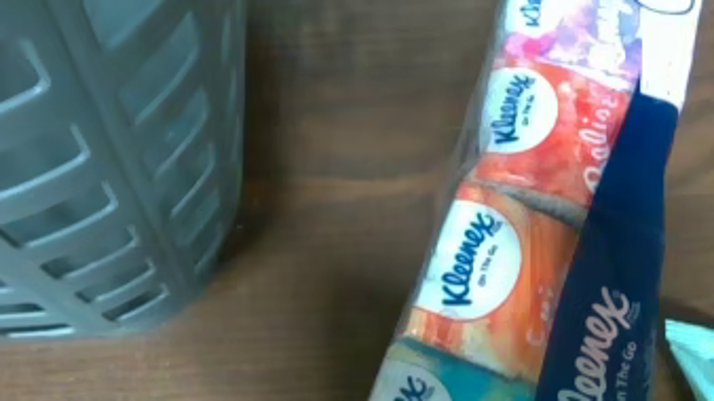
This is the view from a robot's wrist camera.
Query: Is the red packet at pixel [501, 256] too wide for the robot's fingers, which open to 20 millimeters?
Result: yes
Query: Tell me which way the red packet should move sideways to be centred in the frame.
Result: left
